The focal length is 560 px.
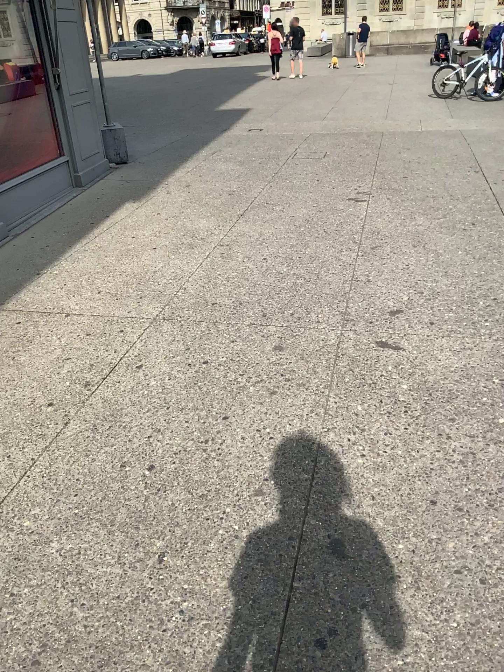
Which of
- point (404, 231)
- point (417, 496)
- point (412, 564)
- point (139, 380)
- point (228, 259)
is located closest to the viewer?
point (412, 564)

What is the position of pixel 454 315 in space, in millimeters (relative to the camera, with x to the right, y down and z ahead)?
(1160, -78, 3186)

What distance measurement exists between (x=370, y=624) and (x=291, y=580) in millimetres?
263

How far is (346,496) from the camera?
6.63 feet

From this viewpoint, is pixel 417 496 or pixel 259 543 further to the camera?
pixel 417 496

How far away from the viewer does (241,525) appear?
6.33 ft

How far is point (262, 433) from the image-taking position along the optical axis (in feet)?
7.77

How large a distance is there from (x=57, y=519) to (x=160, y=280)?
216 cm

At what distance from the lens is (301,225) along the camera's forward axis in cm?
476

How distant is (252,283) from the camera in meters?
3.78

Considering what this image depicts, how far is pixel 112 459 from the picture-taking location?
7.44 feet

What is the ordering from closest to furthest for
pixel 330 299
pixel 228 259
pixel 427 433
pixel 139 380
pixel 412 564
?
pixel 412 564 < pixel 427 433 < pixel 139 380 < pixel 330 299 < pixel 228 259

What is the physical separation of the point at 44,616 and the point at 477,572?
51.9 inches

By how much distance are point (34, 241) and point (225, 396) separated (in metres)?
3.03

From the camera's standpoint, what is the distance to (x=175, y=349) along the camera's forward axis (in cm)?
304

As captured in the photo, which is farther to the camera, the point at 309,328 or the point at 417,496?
the point at 309,328

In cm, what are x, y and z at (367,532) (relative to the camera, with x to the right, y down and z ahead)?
(39, 68, 186)

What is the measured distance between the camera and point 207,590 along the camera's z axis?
1.71 meters

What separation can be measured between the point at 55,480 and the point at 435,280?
2.60 meters

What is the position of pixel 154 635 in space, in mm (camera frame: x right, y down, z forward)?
(-274, 874, 1591)

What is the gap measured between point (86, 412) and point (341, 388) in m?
1.19

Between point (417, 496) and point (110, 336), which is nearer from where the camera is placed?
point (417, 496)

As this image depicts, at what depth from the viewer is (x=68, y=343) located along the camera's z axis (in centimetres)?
319
